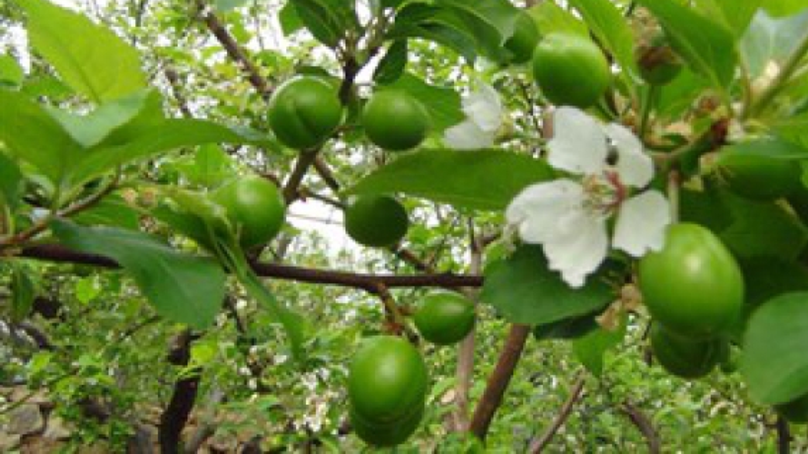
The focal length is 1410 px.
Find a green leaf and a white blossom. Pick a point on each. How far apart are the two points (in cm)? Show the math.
Green leaf: pixel (457, 176), depth ≈ 39.0 cm
White blossom: pixel (591, 198), depth ≈ 37.0 cm
Gap in the image plane ≈ 3.6 cm
Depth gap = 39.0 - 37.0 = 2.0 cm
Distance = sqrt(gap in the image plane^2 + depth gap^2) = sqrt(3.6^2 + 2.0^2) = 4.1 cm
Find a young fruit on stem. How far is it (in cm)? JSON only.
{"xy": [691, 284], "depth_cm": 32.6}
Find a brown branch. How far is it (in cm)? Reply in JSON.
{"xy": [278, 270], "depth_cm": 42.5}
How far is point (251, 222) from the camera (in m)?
0.417
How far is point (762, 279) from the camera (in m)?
0.374
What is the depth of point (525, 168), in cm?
39.2
